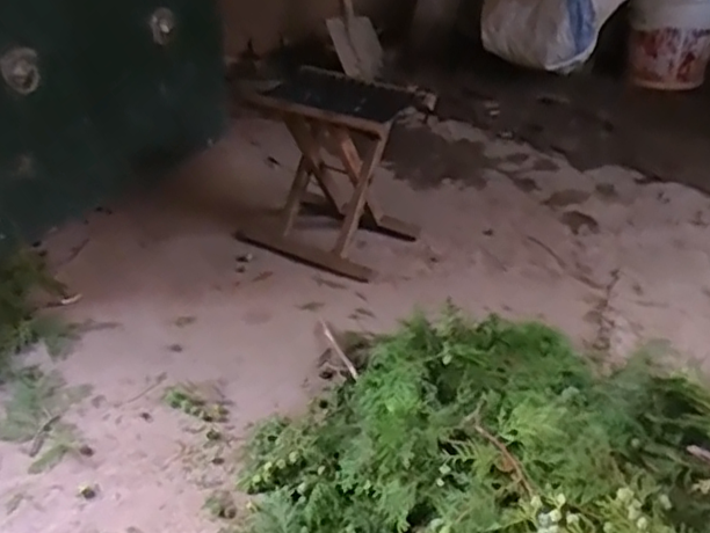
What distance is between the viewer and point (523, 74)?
2.112 metres

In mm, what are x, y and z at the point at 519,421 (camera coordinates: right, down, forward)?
(189, 178, 824)

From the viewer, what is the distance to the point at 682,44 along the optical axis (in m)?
2.066

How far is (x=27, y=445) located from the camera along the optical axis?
1.073 m

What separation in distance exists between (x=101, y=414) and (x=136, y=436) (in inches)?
3.36

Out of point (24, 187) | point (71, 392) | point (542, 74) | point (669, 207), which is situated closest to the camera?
point (71, 392)

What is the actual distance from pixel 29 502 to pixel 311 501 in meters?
0.392

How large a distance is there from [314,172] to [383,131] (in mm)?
218

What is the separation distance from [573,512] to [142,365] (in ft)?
2.499

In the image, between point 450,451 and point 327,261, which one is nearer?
point 450,451

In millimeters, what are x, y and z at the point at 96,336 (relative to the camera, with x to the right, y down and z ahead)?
(-465, 126, 1288)

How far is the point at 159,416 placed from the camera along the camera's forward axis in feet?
3.675

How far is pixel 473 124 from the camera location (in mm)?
2021

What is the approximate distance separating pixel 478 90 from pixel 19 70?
1332 mm

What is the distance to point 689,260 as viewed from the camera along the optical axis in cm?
145.7

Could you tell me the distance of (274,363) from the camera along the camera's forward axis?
47.83 inches

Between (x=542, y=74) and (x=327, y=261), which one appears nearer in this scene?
(x=327, y=261)

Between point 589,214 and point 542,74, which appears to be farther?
point 542,74

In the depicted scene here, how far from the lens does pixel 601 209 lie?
5.458 feet

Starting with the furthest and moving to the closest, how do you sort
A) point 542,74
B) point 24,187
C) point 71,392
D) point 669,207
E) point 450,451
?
point 542,74 → point 669,207 → point 24,187 → point 71,392 → point 450,451

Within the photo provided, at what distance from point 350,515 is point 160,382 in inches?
16.82

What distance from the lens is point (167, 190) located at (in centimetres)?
154.7

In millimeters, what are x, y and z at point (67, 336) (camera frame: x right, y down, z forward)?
(-516, 126, 1285)
